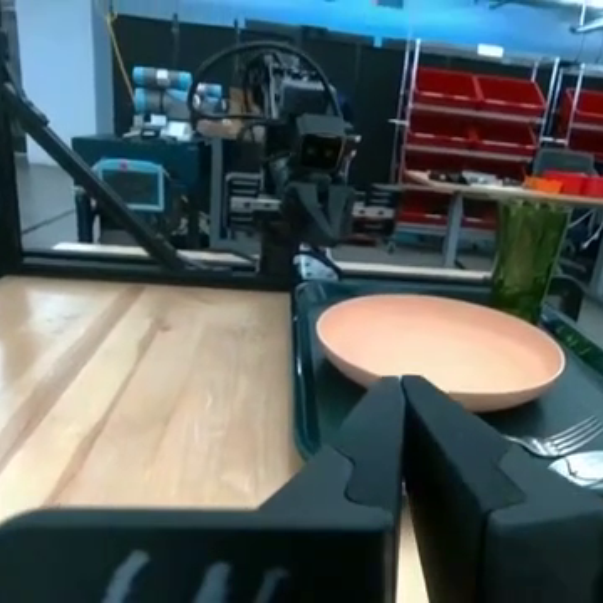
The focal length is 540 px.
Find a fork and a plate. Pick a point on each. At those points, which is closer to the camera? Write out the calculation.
Fork: pixel (560, 444), depth ≈ 42.8 cm
Plate: pixel (448, 340), depth ≈ 59.5 cm
Depths: 42.8 < 59.5
Closer: fork
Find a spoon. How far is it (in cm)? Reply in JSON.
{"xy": [597, 469], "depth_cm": 38.4}
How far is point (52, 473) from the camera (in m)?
0.339
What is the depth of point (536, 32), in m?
4.600
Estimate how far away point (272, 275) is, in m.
0.720
